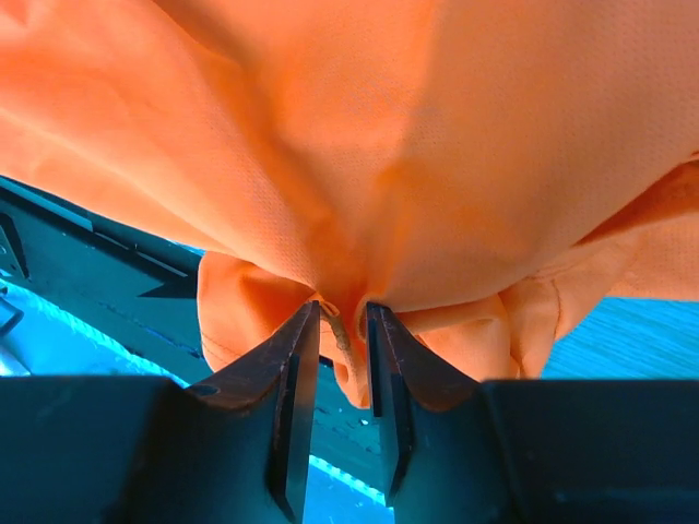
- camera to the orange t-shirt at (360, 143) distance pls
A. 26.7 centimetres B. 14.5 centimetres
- B.
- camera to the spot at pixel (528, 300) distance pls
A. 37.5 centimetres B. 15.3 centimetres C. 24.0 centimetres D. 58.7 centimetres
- B.
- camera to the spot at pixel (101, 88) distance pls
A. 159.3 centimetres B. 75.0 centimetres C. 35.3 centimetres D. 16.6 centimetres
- D.
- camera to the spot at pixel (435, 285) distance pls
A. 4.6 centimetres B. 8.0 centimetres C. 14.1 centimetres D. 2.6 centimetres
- C.
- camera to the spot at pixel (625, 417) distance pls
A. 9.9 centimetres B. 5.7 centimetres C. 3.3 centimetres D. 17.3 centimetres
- C.
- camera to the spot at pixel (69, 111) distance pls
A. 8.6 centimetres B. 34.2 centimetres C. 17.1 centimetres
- C.
